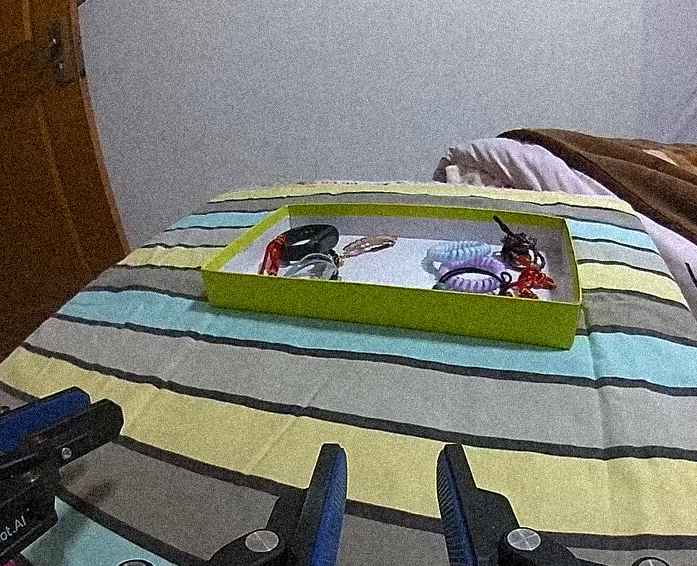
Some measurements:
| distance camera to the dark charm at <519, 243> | 0.337 metres. |
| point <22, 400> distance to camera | 0.266 metres. |
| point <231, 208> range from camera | 0.575 metres. |
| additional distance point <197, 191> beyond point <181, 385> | 1.125 metres. |
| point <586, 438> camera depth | 0.185 metres. |
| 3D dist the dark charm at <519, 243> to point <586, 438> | 0.189 metres. |
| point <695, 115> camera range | 1.538 metres. |
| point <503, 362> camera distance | 0.245 metres. |
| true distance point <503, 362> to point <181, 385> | 0.206 metres. |
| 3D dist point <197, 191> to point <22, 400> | 1.218 metres. |
